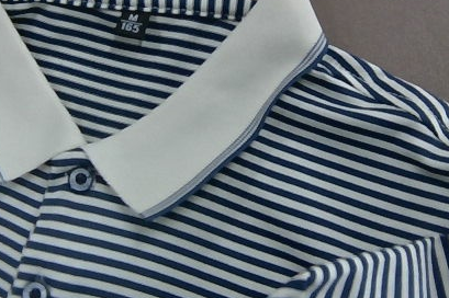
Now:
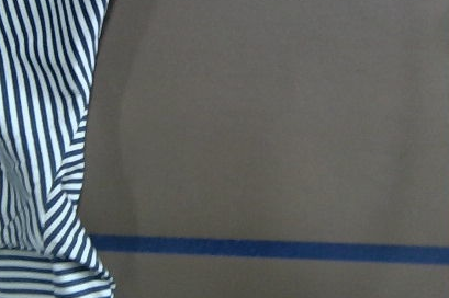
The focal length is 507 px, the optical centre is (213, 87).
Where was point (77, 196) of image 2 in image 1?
out of view
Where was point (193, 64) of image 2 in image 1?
out of view
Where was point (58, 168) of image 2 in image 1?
out of view
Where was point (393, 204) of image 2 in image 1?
out of view
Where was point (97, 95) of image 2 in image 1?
out of view
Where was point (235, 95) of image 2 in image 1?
out of view
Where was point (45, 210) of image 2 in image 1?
out of view
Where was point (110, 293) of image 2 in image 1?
out of view
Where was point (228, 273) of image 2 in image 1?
out of view
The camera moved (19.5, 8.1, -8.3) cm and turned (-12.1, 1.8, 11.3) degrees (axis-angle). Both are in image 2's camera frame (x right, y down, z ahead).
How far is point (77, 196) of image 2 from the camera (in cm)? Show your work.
Same point in image 1: out of view, so can't triangulate
Depth ≈ 28.8 cm
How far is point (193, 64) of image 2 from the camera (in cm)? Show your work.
Same point in image 1: out of view, so can't triangulate
Depth ≈ 28.9 cm
